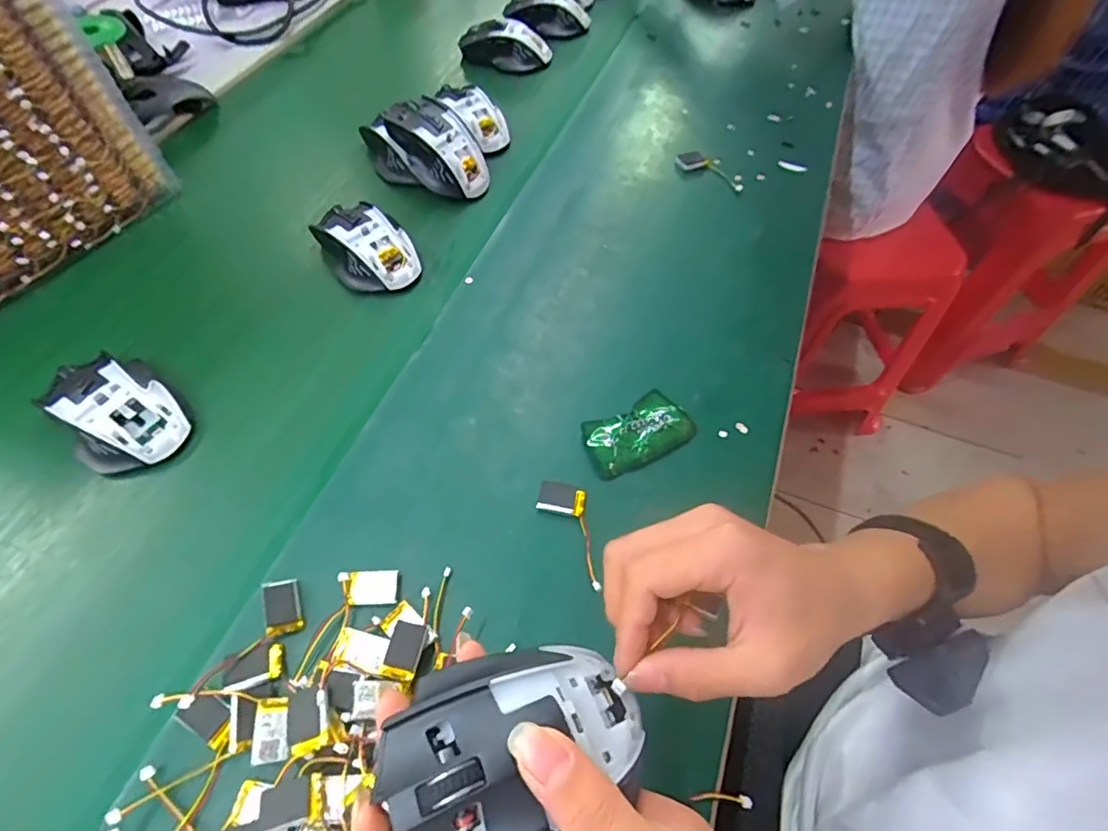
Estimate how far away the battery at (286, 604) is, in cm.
34.2
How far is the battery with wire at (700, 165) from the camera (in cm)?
60.7
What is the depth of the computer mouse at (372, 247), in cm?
51.6
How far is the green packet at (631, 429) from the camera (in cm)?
42.0
